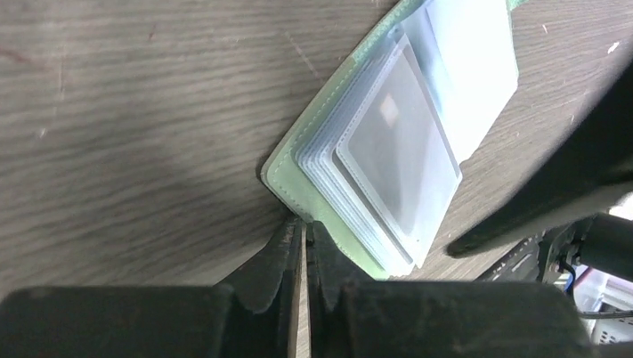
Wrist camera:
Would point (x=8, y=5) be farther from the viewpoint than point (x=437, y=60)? No
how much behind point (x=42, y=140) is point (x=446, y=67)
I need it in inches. 3.7 inches
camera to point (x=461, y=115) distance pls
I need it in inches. 8.1 inches
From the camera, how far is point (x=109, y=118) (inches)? 3.9 inches
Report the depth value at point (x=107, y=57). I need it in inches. 3.7 inches
